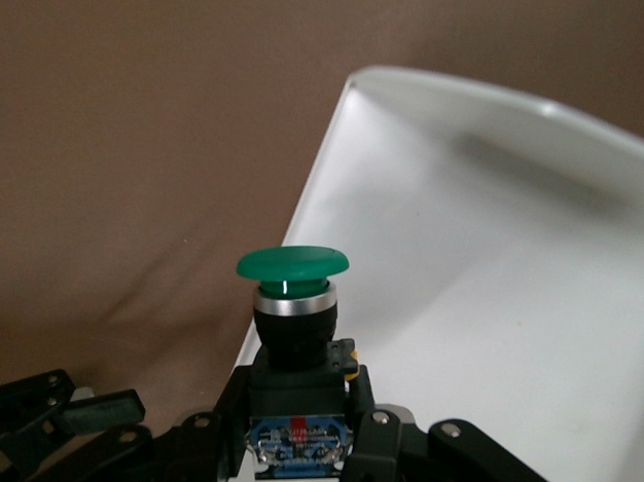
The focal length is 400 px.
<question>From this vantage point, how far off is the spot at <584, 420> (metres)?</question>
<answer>0.266 metres</answer>
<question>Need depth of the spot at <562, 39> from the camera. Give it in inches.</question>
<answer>10.5 inches</answer>
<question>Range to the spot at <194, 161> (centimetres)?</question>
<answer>27.5 centimetres</answer>
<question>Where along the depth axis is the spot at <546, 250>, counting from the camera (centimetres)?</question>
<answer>26.6 centimetres</answer>
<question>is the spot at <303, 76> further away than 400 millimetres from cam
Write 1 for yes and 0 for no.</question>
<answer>0</answer>
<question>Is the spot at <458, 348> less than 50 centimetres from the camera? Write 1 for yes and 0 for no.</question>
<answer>1</answer>
